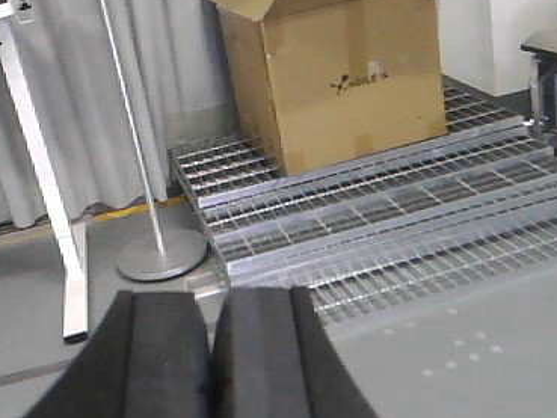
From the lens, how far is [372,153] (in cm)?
212.2

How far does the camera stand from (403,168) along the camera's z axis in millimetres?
2115

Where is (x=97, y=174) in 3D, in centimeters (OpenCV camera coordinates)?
(-62.4, -11.8, 253.2)

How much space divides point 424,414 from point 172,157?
50.56 inches

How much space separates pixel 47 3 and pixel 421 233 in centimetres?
133.5

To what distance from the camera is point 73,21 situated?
2.299 m

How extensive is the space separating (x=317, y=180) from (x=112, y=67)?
81.7 cm

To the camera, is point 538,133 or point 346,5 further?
point 538,133

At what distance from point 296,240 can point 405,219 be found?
283 millimetres

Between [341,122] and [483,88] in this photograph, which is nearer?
[341,122]

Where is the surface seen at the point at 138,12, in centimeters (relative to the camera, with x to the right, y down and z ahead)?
(-45.4, -63.7, 235.6)

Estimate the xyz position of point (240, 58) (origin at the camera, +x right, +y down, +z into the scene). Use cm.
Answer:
(-11.0, -44.6, 217.6)

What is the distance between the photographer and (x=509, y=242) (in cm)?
201.0

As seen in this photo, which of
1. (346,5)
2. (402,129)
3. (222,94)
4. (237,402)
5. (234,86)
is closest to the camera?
(237,402)

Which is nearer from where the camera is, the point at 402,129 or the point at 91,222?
the point at 402,129

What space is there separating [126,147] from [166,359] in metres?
2.464

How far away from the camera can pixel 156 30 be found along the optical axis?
2.421m

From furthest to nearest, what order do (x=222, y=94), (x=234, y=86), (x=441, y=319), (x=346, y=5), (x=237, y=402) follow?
(x=222, y=94), (x=234, y=86), (x=346, y=5), (x=441, y=319), (x=237, y=402)

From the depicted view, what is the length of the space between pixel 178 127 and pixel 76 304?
0.852 metres

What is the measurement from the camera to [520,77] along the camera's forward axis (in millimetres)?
2684

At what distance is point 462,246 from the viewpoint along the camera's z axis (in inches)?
79.44

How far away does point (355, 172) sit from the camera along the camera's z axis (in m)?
2.080

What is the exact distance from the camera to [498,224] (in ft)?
6.641
